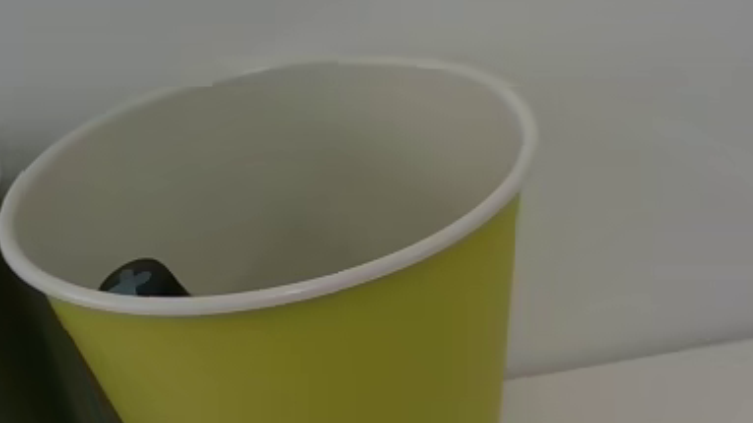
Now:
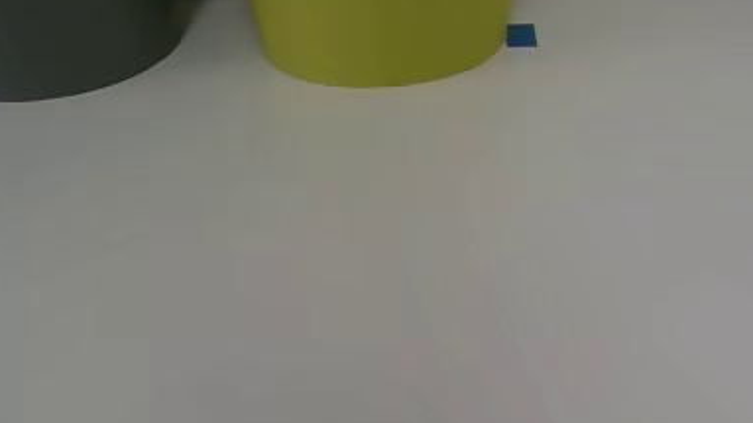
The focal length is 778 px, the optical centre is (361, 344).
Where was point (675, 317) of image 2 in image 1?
out of view
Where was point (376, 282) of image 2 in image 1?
out of view
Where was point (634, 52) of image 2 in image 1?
out of view
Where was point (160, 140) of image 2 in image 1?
out of view
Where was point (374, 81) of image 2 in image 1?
out of view
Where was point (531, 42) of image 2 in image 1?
out of view
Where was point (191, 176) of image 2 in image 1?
out of view
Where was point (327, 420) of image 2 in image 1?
out of view
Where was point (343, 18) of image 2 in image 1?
out of view
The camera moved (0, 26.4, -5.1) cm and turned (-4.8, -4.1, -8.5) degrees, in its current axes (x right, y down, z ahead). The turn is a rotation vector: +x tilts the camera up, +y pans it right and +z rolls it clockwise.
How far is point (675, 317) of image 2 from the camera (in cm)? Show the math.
Match in image 1: out of view, so can't triangulate
Estimated depth ≈ 27.8 cm
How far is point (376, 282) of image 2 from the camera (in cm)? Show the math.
Match in image 1: out of view, so can't triangulate
Estimated depth ≈ 30.5 cm
